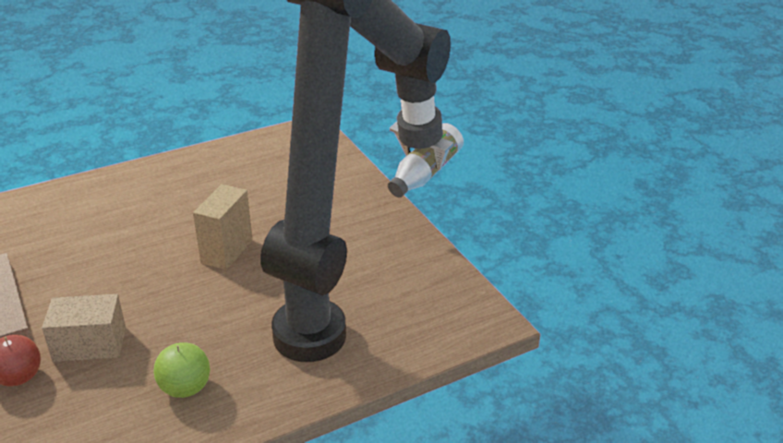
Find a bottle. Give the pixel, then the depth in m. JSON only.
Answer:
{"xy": [422, 164], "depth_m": 1.316}

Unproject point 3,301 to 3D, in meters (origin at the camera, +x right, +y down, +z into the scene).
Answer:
(-0.536, 0.110, 1.198)

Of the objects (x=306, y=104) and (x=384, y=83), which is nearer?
(x=306, y=104)

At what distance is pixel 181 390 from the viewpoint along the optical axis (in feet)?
3.456

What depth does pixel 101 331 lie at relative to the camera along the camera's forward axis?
3.646 feet

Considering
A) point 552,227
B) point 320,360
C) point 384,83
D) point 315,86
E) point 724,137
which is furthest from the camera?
point 384,83

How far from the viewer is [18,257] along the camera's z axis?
1.313m

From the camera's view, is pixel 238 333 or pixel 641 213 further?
pixel 641 213

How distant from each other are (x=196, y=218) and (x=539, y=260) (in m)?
1.312

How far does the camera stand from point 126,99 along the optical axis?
3.108 meters

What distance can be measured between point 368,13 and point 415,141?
1.003 ft

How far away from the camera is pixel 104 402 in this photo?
1.077 meters

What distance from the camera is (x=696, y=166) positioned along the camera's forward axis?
2.761m

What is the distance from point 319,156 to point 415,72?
24.3 centimetres

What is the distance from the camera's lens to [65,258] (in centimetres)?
131.0

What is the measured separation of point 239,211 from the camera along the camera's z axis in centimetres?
128.7

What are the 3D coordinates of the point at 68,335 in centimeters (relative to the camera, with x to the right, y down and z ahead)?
(-41.3, 14.6, 110.9)

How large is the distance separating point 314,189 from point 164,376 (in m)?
0.291
